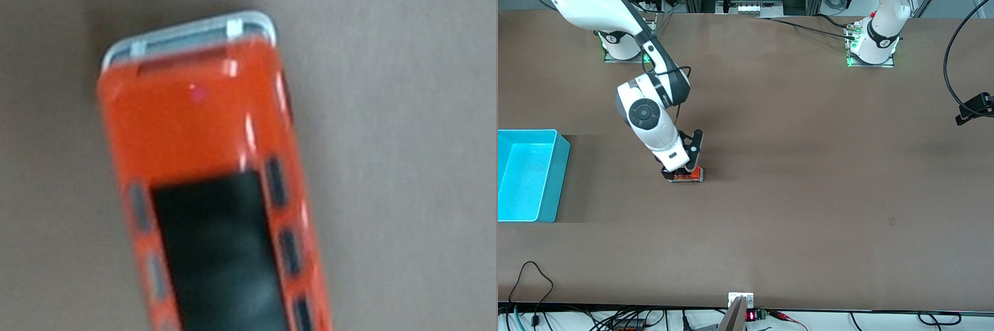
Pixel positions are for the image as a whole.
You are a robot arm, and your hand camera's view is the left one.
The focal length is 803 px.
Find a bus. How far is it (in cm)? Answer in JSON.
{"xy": [222, 261], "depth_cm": 19.1}
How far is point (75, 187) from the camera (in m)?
0.25
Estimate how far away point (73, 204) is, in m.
0.25
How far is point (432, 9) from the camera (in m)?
0.24
